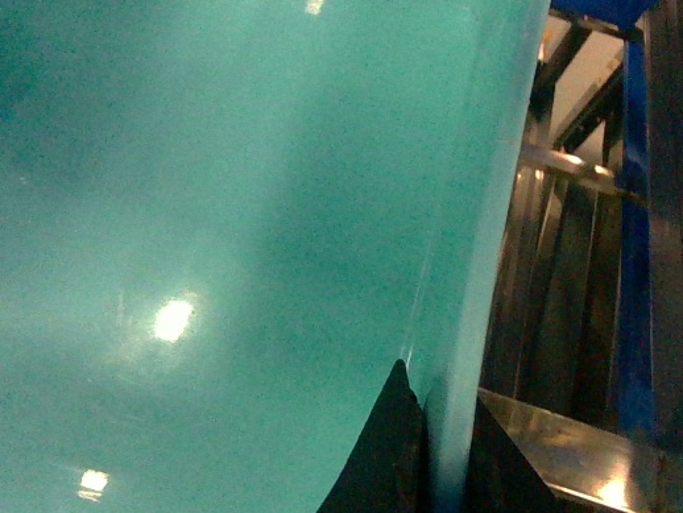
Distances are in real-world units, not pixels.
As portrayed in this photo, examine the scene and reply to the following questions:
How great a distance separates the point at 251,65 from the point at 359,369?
0.123m

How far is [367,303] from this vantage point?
0.572ft

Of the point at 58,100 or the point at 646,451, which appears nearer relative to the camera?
the point at 58,100

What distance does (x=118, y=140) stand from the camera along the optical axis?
0.198m

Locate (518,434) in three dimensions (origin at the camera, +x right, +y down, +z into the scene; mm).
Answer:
(95, 95, 276)

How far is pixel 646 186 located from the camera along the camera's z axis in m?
0.412

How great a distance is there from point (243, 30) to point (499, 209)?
164 millimetres

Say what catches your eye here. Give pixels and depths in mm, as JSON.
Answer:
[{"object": "bin", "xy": [208, 191], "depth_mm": 190}]

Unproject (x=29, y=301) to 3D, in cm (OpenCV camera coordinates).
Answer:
(-10.3, 1.5, 18.1)

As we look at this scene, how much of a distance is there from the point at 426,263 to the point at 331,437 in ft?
0.209

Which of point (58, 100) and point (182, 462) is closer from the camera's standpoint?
point (182, 462)

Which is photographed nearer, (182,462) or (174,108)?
(182,462)

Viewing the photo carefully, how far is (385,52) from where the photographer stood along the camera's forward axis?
0.662ft

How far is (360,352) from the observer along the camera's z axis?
170 millimetres

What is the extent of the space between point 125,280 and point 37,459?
0.059 meters

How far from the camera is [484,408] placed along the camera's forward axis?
0.080 meters

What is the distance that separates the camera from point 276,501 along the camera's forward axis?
15.6cm

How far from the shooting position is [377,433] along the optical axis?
7.6cm
